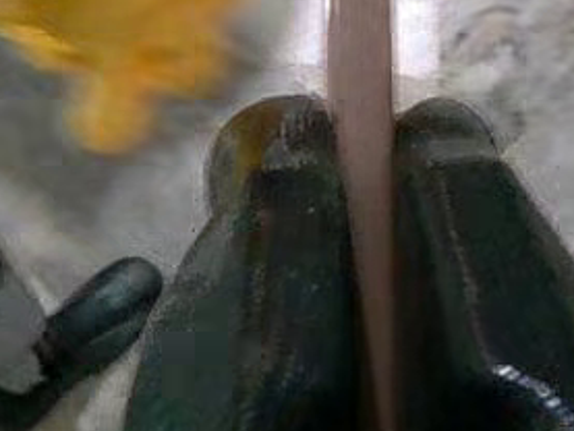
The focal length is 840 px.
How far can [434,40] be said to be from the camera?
83.8 centimetres

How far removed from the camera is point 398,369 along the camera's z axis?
71mm

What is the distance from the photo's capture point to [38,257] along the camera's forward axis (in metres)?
0.811

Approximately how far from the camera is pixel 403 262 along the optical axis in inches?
2.81

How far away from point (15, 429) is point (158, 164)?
26.7cm

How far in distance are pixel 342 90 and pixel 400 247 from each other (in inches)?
0.71

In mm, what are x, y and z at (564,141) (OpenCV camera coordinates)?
(267, -70, 798)

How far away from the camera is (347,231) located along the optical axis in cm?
7.3

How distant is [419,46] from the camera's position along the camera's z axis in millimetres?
837

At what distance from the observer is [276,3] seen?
2.854 feet

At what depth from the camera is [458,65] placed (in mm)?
827

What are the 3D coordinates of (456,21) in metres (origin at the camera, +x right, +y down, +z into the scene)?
(0.173, -0.197, 0.841)

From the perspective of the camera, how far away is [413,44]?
2.751ft

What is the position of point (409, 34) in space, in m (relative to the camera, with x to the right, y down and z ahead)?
(0.124, -0.183, 0.840)
